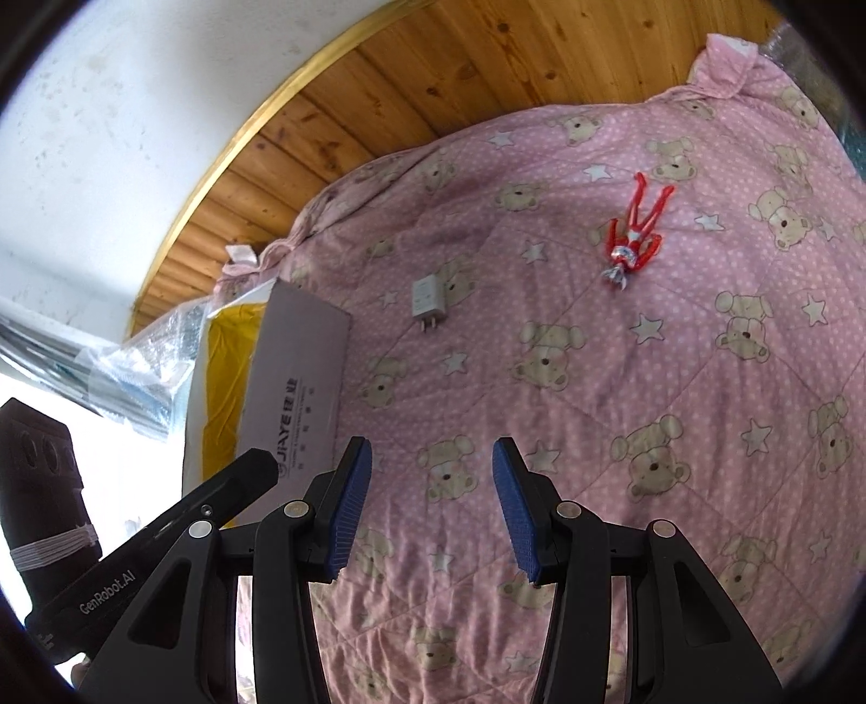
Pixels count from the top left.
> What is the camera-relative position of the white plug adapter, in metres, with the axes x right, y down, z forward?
(0.001, -0.057, 0.329)
